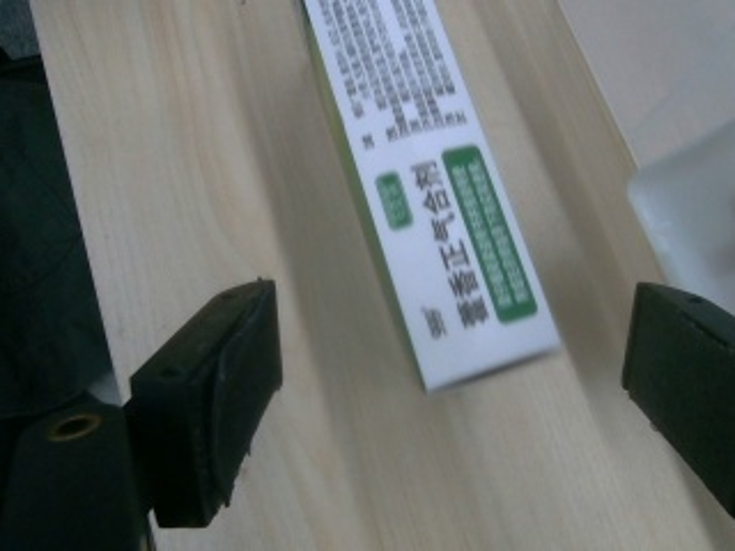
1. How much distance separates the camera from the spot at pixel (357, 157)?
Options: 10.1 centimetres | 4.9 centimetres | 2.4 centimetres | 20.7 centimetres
10.1 centimetres
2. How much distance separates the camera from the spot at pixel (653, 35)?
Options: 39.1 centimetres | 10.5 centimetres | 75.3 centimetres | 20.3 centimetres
20.3 centimetres
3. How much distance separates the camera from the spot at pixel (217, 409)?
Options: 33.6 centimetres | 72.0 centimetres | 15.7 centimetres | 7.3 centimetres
7.3 centimetres
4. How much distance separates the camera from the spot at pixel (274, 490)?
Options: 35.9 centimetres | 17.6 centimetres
17.6 centimetres
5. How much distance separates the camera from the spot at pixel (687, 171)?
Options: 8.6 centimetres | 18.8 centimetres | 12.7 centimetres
12.7 centimetres
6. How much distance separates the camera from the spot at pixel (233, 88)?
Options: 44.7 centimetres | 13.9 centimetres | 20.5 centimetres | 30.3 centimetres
20.5 centimetres
